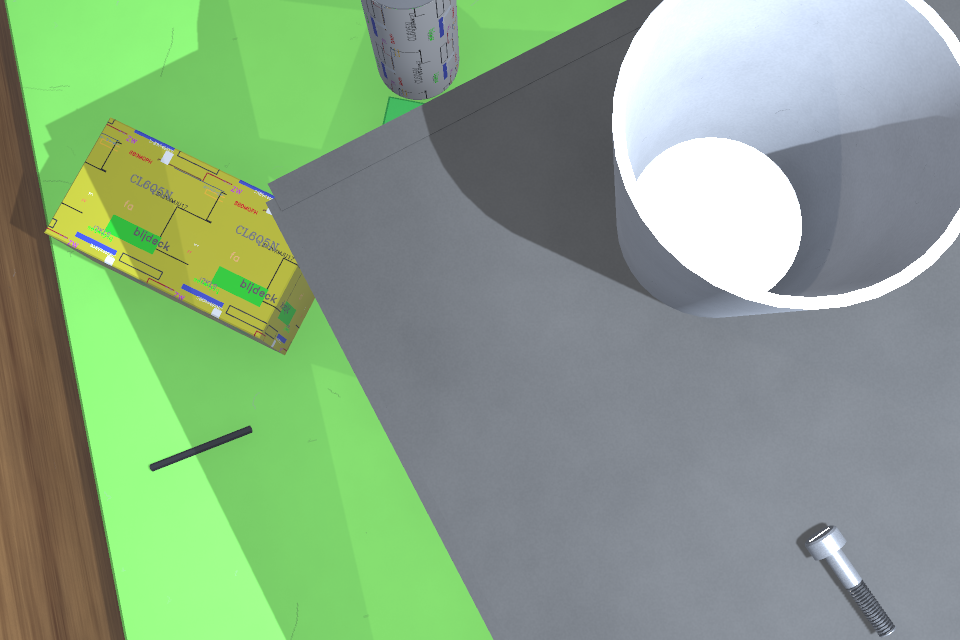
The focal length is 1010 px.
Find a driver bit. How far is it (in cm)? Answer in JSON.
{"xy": [201, 448], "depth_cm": 61.3}
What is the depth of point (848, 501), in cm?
32.2
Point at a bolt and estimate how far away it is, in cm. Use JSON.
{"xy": [848, 576], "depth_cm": 31.0}
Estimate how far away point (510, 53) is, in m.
0.658
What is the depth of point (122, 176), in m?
0.566
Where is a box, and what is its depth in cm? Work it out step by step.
Pixel: (185, 234)
Edge pixels: (164, 295), (225, 172)
Apparent size = √((225 − 164)² + (295 − 172)²) = 137 px
True size ≈ 7.6 cm
Distance from the camera = focal length × true size ÷ apparent size = 1010 × 7.6 ÷ 137 = 56.0 cm
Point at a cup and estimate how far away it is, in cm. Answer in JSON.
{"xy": [786, 152], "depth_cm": 32.8}
